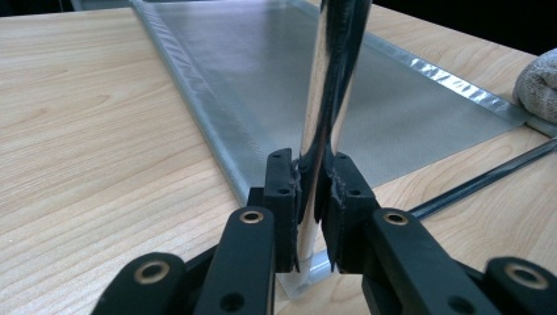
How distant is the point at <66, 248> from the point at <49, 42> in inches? 11
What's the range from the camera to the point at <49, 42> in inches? 12
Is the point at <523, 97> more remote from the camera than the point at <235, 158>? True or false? True
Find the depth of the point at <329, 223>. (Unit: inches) 3
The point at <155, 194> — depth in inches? 6
